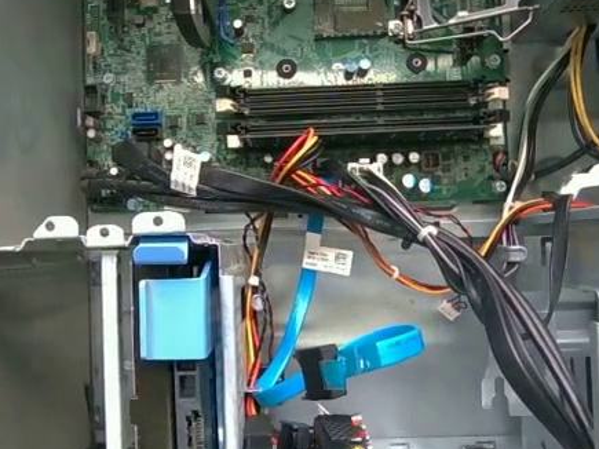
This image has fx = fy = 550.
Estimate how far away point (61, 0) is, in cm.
29.5
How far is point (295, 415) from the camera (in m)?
0.33
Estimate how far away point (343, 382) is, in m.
0.22
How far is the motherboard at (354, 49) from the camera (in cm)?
31.8
